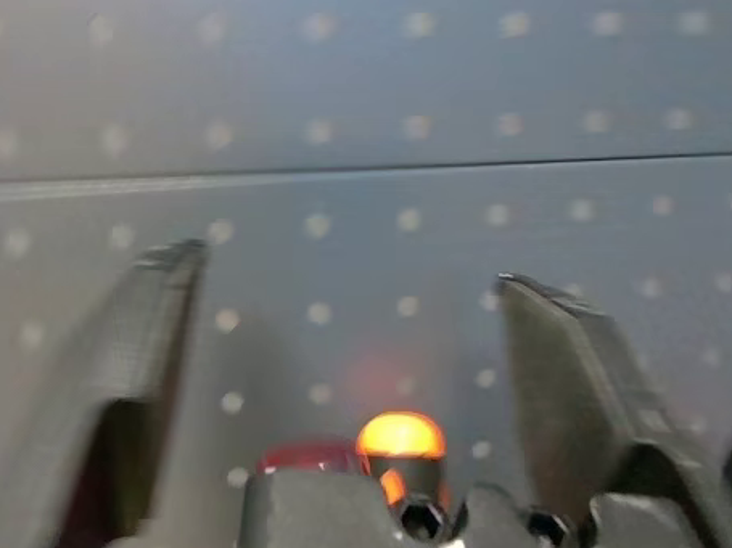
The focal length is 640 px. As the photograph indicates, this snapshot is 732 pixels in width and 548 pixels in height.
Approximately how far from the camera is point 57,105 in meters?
0.140

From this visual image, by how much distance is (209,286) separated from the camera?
16.2 centimetres

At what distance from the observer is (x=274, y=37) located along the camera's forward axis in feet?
0.473

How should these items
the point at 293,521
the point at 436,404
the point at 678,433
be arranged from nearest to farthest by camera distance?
the point at 293,521, the point at 678,433, the point at 436,404

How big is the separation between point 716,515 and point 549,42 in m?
0.115

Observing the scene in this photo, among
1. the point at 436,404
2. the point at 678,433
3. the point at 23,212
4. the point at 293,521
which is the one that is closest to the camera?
the point at 293,521

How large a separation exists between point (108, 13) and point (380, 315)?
10.0 cm

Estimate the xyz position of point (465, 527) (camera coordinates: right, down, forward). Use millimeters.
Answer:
(10, 27, 69)

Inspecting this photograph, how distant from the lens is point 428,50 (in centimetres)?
15.2

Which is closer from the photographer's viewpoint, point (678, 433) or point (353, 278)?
point (678, 433)

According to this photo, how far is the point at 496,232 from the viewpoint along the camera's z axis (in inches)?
6.73

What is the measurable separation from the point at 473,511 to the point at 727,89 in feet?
0.482

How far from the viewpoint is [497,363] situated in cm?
18.5

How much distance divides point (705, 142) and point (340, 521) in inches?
6.03

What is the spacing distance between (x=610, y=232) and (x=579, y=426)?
8.9 cm

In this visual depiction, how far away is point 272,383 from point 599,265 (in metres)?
0.095

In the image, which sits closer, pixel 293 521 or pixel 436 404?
pixel 293 521

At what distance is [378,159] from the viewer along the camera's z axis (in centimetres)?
15.9

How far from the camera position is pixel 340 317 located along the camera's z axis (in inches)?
6.74

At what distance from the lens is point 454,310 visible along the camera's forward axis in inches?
6.95

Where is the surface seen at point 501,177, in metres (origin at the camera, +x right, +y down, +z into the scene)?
(0.034, -0.025, 0.166)

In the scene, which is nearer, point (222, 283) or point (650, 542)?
point (650, 542)

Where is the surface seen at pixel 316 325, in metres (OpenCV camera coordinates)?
(-0.014, 0.014, 0.171)
